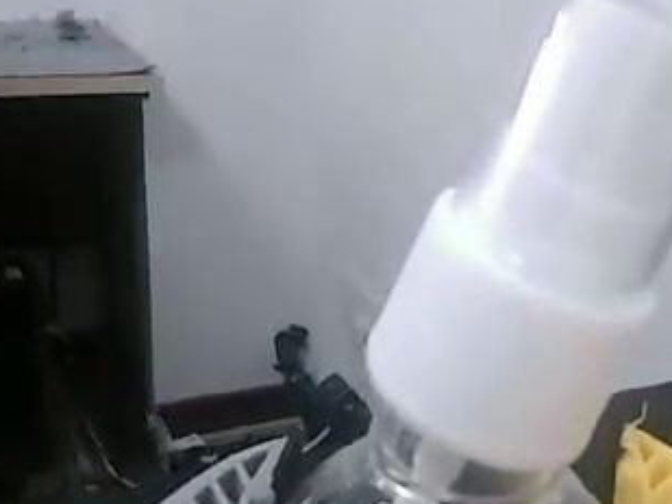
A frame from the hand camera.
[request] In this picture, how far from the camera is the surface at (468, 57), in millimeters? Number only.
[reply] 1189
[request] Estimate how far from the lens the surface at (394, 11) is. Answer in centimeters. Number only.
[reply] 134.6
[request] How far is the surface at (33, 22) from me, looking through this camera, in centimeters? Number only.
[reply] 179.9
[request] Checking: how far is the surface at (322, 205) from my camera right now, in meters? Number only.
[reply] 1.661
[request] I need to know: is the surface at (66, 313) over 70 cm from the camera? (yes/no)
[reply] Yes
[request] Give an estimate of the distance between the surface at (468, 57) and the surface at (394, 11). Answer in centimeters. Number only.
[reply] 19.8
